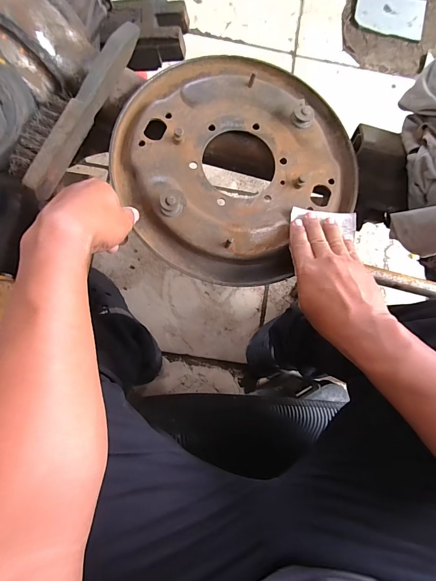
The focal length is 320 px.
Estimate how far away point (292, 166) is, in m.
0.384
